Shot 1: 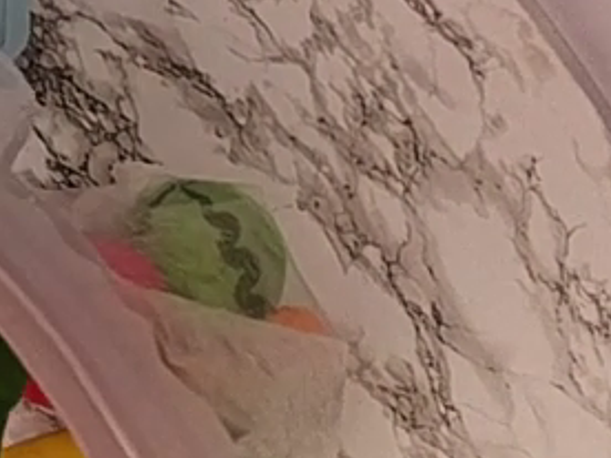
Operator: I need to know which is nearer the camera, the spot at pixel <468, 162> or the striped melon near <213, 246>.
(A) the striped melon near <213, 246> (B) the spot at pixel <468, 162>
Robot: (A) the striped melon near <213, 246>
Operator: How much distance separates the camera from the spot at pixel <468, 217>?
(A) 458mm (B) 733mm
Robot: (A) 458mm
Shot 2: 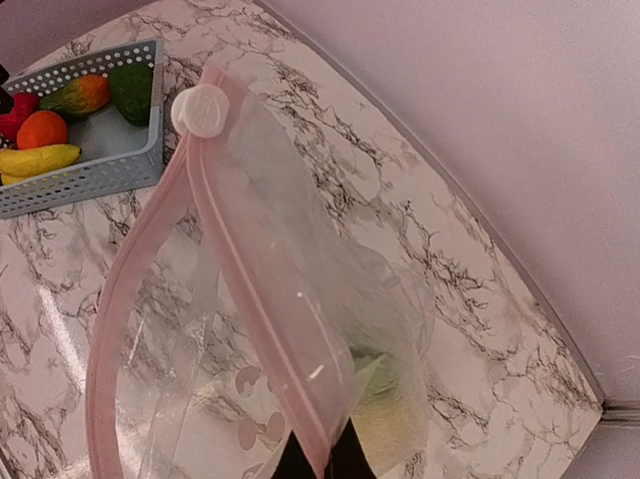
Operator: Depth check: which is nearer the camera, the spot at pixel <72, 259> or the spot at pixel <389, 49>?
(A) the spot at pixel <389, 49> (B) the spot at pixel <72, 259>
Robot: (B) the spot at pixel <72, 259>
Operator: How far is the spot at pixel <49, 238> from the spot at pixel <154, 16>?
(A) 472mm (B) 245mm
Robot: (A) 472mm
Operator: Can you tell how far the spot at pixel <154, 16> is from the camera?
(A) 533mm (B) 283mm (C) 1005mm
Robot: (A) 533mm
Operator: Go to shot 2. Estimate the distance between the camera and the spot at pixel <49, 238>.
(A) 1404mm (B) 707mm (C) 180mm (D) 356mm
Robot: (D) 356mm
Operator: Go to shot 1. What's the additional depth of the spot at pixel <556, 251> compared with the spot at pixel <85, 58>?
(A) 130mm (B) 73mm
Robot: (B) 73mm
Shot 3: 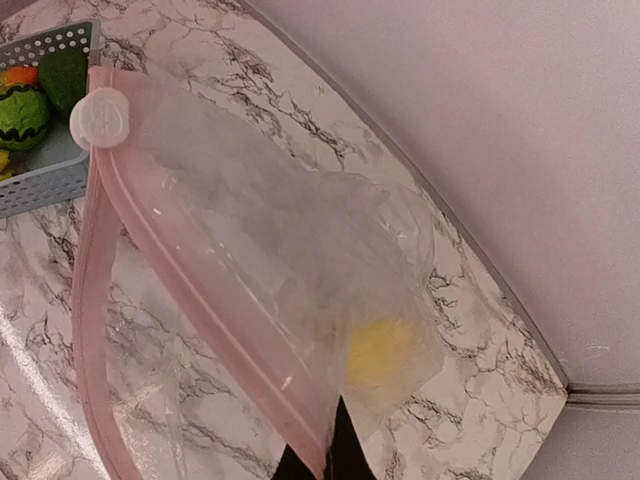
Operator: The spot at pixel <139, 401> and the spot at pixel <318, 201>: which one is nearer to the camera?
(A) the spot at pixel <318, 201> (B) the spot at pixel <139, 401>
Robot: (B) the spot at pixel <139, 401>
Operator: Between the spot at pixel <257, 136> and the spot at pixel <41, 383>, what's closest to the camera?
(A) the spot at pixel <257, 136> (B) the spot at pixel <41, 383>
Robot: (B) the spot at pixel <41, 383>
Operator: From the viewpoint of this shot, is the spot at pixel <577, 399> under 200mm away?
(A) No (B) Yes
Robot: (A) No
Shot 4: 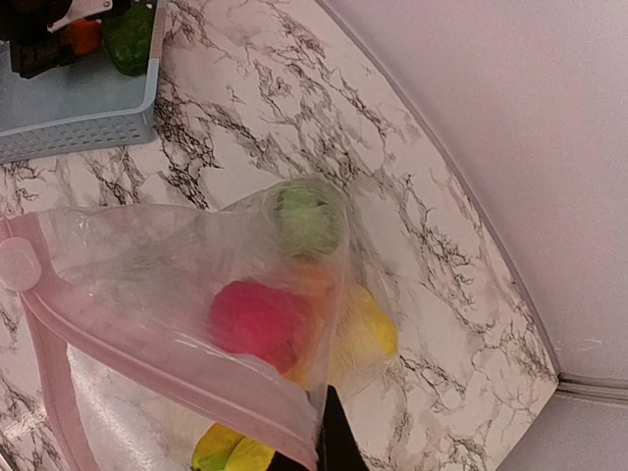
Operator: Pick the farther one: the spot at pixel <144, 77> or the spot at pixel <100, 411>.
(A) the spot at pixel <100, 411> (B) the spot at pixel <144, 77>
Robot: (B) the spot at pixel <144, 77>
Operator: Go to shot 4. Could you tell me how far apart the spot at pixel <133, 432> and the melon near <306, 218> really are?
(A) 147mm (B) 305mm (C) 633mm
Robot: (B) 305mm
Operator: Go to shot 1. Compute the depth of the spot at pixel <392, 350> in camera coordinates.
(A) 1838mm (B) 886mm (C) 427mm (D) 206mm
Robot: (C) 427mm
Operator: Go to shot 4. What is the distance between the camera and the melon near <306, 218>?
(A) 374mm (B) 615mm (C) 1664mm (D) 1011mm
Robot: (A) 374mm
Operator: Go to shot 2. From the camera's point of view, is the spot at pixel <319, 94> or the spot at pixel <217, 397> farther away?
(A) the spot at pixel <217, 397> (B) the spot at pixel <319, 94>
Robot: (B) the spot at pixel <319, 94>
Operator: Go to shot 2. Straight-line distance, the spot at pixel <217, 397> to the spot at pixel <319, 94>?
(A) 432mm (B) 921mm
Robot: (A) 432mm
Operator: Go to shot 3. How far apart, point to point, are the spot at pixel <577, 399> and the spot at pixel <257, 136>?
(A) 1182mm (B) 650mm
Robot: (B) 650mm
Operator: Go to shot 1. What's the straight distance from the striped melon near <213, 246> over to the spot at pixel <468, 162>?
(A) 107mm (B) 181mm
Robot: (B) 181mm
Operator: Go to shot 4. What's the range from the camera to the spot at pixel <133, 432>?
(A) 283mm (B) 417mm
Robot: (A) 283mm
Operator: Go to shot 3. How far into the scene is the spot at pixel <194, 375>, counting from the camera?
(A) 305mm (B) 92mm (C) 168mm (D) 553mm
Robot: (A) 305mm
